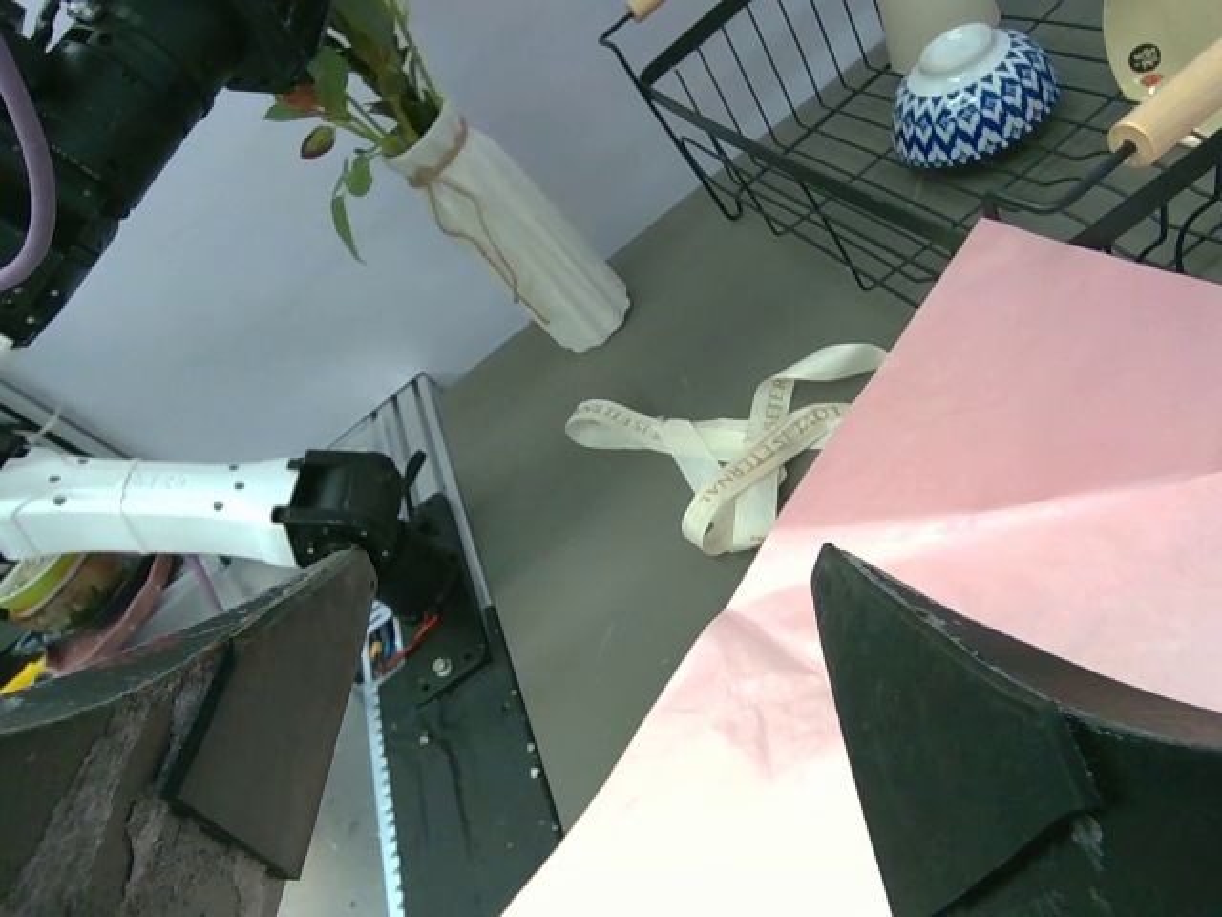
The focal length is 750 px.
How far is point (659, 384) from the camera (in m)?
0.613
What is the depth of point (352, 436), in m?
0.839
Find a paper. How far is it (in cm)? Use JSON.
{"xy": [1028, 449], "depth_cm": 36.4}
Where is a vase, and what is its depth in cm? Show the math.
Pixel: (485, 201)
Edge pixels: (421, 138), (610, 333)
Apparent span = √((610 − 421)² + (333 − 138)²) = 272 px
True span ≈ 22.3 cm
Distance from the camera = focal length × true span ÷ apparent span = 750 × 22.3 ÷ 272 = 61.5 cm
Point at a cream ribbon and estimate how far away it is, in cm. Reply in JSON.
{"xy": [732, 459], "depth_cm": 52.3}
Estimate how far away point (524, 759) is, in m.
0.476
